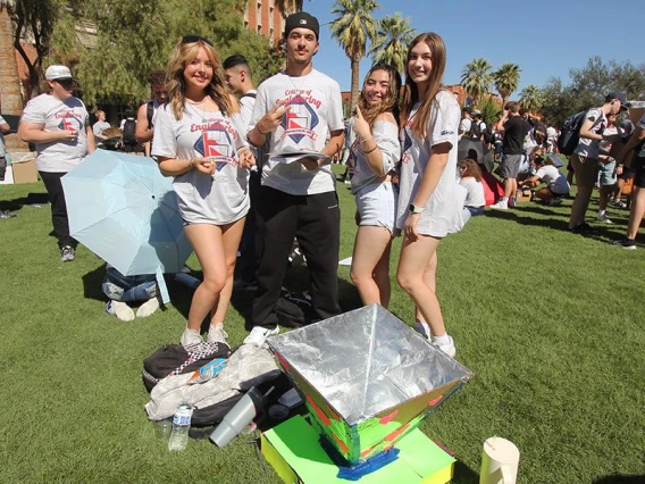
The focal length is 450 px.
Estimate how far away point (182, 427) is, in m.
2.29
